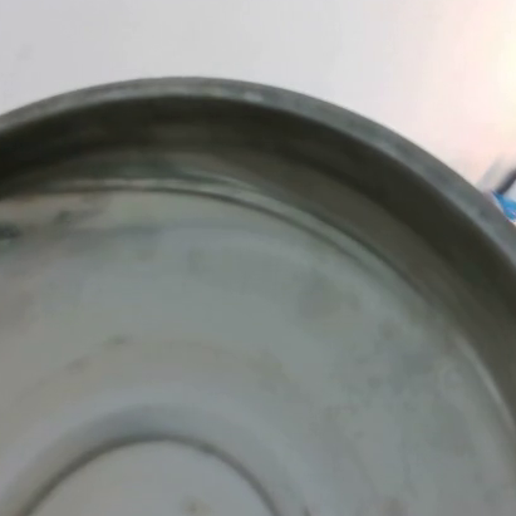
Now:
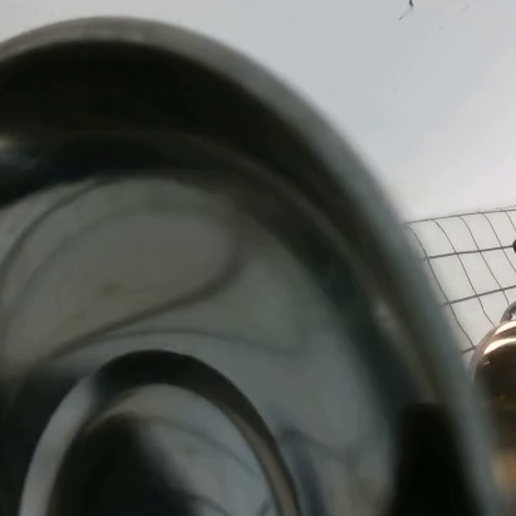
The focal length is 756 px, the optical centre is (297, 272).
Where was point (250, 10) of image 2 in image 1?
out of view
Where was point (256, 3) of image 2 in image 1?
out of view
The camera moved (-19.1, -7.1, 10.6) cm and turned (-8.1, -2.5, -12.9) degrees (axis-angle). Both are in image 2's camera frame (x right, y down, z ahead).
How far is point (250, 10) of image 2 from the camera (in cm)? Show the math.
Same point in image 1: out of view, so can't triangulate
Estimated depth ≈ 25.7 cm
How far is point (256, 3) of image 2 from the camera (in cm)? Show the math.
Same point in image 1: out of view, so can't triangulate
Estimated depth ≈ 25.4 cm
